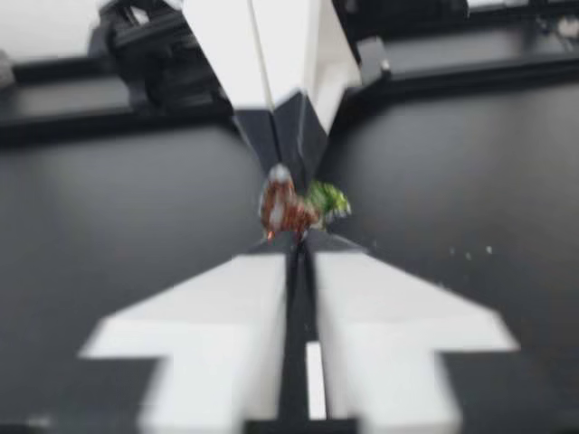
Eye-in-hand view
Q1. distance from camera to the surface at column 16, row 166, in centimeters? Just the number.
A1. 61.0

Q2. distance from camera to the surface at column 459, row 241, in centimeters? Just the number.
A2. 44.3

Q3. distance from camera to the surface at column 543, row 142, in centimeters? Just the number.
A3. 53.1

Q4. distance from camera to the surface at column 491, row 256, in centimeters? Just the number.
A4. 42.7

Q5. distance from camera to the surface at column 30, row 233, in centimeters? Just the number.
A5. 51.4

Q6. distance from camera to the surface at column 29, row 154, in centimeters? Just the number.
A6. 62.7

